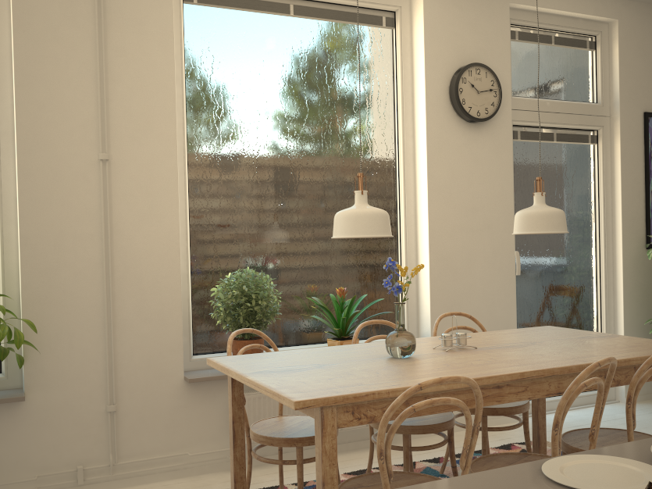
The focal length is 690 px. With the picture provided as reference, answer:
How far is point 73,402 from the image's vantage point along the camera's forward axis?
11.0 feet

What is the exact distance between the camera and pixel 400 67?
4.38m

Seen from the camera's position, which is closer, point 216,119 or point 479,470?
point 479,470

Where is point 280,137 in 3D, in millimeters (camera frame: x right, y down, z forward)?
(-265, -622, 4049)

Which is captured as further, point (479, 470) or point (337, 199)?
point (337, 199)

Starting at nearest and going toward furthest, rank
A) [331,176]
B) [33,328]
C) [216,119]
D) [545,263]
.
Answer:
[33,328]
[216,119]
[331,176]
[545,263]

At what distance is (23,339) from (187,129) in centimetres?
141

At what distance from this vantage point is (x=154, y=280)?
3.54 m

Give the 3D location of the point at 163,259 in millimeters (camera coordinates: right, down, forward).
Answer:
(-841, 79, 3567)

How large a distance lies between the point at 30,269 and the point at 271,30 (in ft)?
6.24

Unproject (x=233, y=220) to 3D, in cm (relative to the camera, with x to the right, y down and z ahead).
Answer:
(-52, -13, 392)

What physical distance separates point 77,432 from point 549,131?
3592 mm

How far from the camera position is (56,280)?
334cm

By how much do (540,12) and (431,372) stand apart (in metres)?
3.36

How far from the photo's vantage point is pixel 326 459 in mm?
2021

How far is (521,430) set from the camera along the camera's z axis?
436 centimetres

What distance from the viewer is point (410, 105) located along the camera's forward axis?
4.40 meters

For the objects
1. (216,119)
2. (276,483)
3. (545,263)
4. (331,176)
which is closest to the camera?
(276,483)

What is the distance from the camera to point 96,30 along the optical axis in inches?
134

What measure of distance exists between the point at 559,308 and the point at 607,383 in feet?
8.81

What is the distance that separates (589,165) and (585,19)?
103 centimetres

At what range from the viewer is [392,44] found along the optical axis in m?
4.39
